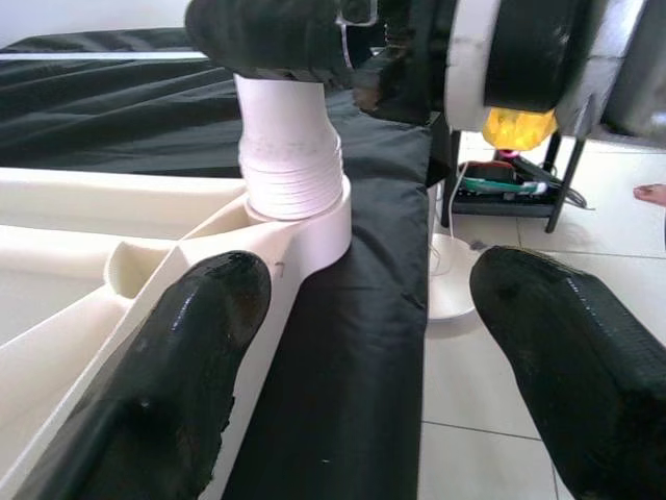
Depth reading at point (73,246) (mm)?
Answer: Approx. 225 mm.
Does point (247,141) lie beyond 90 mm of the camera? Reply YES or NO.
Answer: YES.
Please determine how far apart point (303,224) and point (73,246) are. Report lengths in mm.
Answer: Approx. 124 mm.
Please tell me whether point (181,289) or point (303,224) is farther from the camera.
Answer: Point (303,224).
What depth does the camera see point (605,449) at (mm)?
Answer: Approx. 61 mm.
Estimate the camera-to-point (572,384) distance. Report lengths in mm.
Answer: Approx. 66 mm.
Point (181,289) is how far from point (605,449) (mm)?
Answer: Approx. 72 mm.
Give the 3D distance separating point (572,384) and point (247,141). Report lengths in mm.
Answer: Approx. 196 mm.
